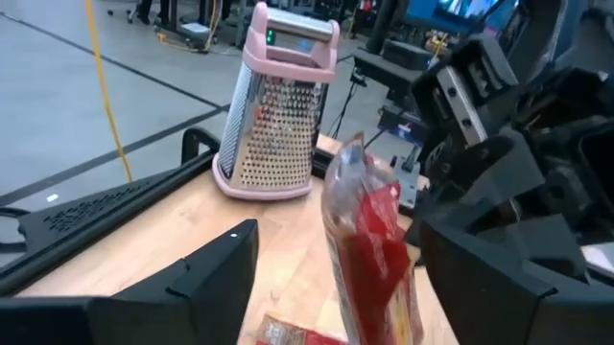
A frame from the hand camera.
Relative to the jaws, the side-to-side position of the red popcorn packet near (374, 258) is 11 millimeters to the right.
